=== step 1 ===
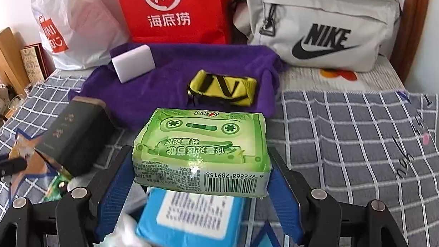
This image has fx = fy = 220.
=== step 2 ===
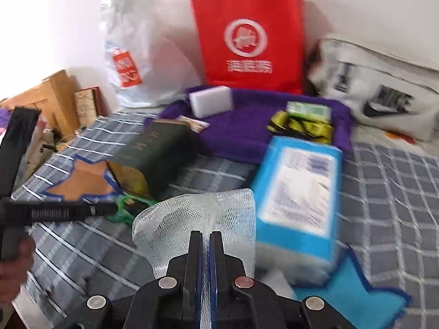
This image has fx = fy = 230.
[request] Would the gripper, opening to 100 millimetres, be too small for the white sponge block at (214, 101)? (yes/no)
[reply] no
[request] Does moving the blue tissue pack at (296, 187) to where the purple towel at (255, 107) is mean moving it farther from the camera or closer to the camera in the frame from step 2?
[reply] farther
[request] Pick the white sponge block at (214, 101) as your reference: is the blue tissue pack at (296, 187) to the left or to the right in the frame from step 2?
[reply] right
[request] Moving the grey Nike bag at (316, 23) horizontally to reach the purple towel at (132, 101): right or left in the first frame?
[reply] left
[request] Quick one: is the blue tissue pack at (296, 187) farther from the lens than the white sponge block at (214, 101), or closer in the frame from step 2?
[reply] closer
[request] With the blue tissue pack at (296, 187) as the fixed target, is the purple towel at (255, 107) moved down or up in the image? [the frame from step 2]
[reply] down
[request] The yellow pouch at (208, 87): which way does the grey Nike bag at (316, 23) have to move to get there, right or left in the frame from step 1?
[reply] left
